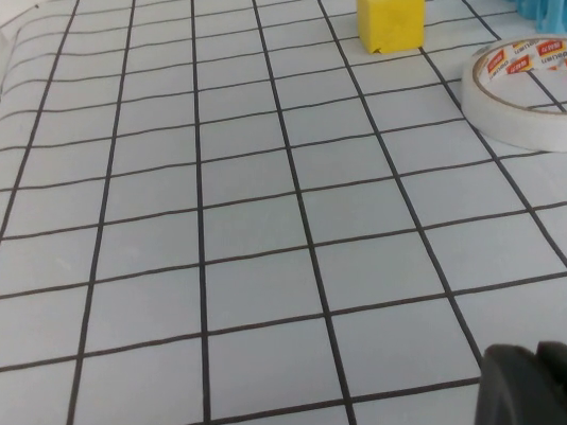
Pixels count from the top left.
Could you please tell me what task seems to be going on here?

Possibly tabletop object manipulation

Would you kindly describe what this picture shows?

A white surface with a black grid holds a yellow block, a roll of tape and a partly visible blue object near the top, with a dark object at the lower right edge.

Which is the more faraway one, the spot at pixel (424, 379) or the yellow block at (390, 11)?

yellow block at (390, 11)

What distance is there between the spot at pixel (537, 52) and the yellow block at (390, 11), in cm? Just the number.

10.0

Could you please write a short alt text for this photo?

A yellow block and a roll of tape on a white surface with black grid lines.

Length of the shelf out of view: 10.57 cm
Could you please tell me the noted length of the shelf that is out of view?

The noted length of the shelf is 10.57 cm.

